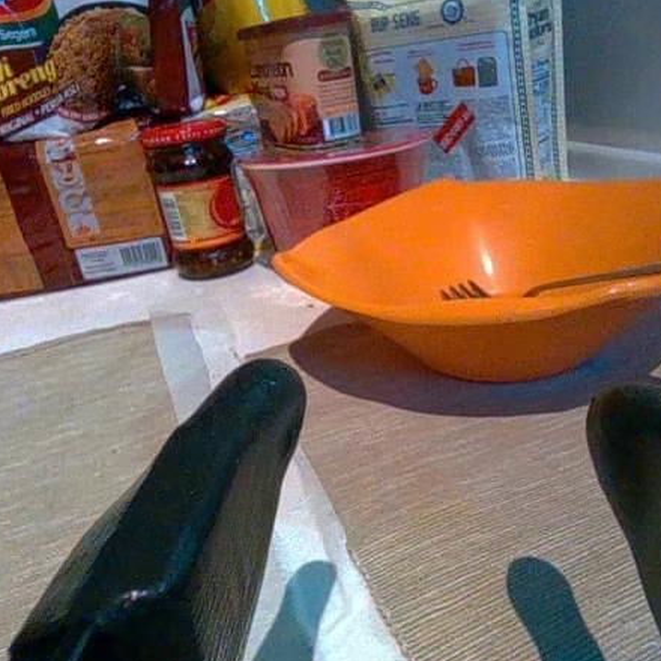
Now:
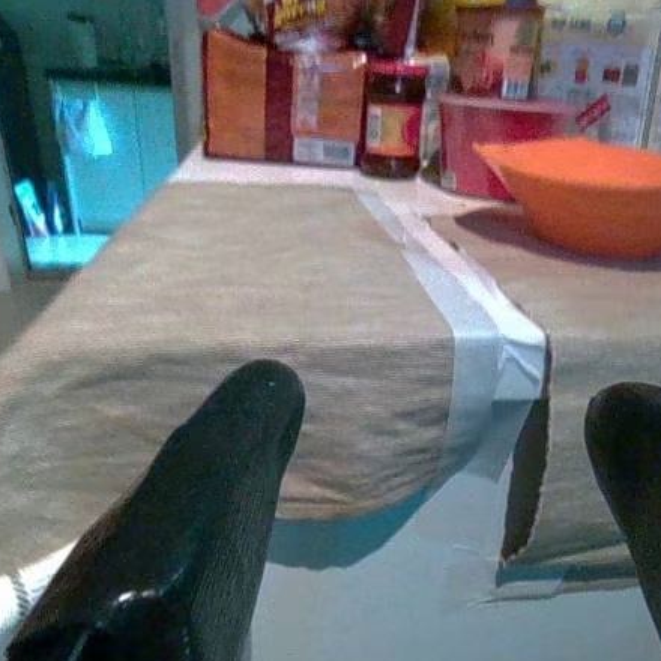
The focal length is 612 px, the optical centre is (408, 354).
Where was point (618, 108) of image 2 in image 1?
[483, 117]
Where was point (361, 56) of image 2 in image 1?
[130, 126]
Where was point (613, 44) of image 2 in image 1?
[455, 34]
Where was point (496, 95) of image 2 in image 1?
[319, 140]
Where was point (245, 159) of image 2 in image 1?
[18, 296]
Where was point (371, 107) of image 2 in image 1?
[161, 192]
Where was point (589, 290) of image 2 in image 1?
[506, 499]
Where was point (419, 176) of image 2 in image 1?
[257, 259]
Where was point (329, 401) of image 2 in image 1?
out of view
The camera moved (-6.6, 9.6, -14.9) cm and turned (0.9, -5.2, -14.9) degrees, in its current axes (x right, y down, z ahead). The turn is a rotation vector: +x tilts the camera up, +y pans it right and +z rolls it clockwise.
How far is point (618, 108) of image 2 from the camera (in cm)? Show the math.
Match in image 1: (483, 117)
Lens distortion: small
Corrected for the turn = (483, 117) rotated by (-0.9, 5.2, 14.9) degrees = (597, 158)
Parallax in y = 158 − 108 = 50 px
Pixels from centre = 158 − 354 = -196 px
Depth = (focal length × move down − pixels from centre × move ahead) ÷ parallax = (612 × 9.6 − (-196) × (-14.9)) ÷ 50 = (5875.2 − 2920.4) ÷ 50 = 2954.8 ÷ 50 = 59.1 cm
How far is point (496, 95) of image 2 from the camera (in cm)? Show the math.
Match in image 1: (319, 140)
Lens distortion: small
Corrected for the turn = (319, 140) rotated by (-0.9, 5.2, 14.9) degrees = (431, 143)
Parallax in x = 431 − 496 = -65 px
Pixels from centre = 431 − 408 = 23 px
Depth = (focal length × move right − pixels from centre × move ahead) ÷ parallax = (612 × (-6.6) − 23 × (-14.9)) ÷ (-65) = (-4039.2 − (-342.7)) ÷ (-65) = -3696.5 ÷ (-65) = 56.9 cm
